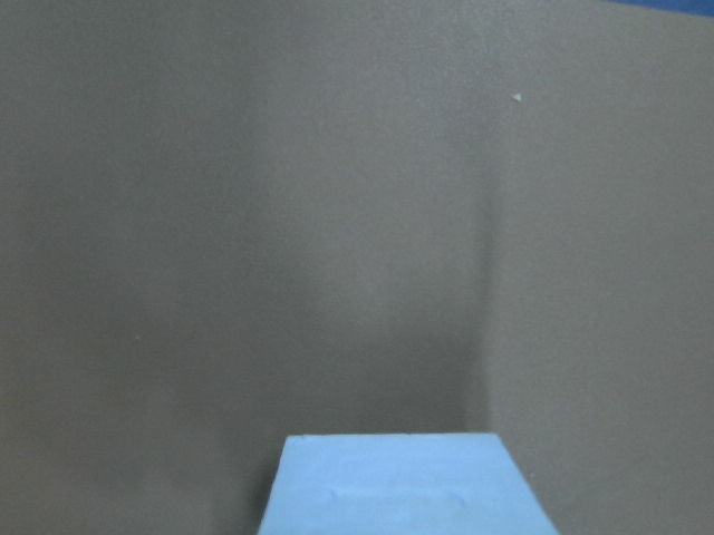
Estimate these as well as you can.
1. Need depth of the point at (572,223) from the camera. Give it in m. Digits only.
0.188
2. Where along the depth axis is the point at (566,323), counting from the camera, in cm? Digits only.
18.7
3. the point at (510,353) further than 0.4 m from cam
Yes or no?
No
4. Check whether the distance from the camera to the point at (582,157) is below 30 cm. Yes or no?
Yes
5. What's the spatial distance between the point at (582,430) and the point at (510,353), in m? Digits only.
0.039
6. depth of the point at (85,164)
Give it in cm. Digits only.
17.6
